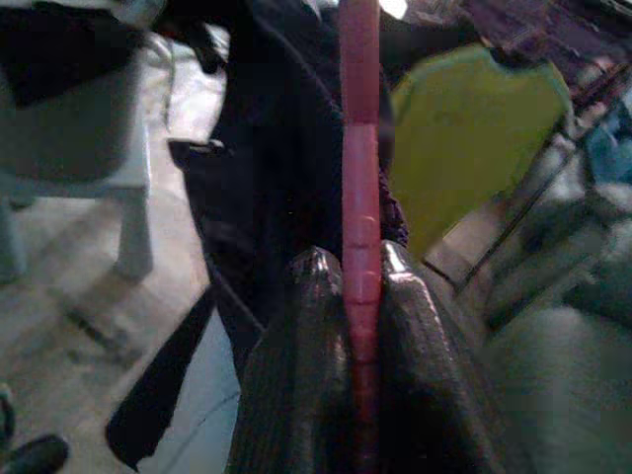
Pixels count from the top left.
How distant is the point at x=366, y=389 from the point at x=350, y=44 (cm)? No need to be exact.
Roughly 6 centimetres.
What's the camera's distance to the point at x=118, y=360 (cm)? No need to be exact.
Somewhere near 80 centimetres.
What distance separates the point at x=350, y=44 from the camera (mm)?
The depth is 76 millimetres.
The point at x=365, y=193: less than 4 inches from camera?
Yes
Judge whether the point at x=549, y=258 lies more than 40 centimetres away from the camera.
Yes
